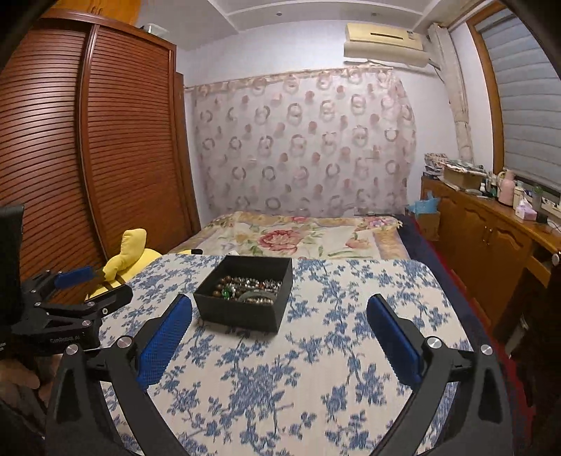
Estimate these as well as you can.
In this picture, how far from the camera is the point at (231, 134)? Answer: It's 6.7 ft away.
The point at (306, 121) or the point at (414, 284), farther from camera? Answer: The point at (306, 121) is further.
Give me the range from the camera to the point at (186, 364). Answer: About 0.8 ft.
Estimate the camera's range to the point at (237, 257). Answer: 1.3 ft.
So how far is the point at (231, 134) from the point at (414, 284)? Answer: Best guess: 7.2 ft.
